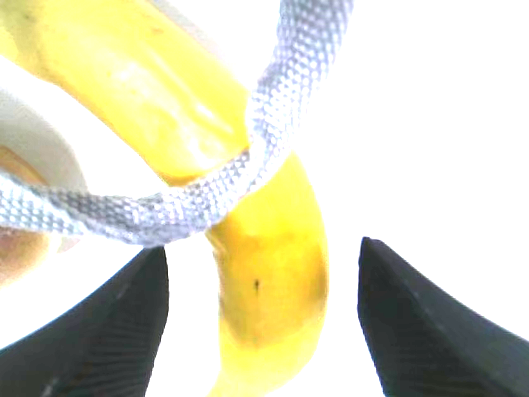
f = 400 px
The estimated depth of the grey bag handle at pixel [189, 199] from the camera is four inches.
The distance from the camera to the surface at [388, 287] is four inches.
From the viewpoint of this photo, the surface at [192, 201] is four inches away.
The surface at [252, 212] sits four inches from the camera.
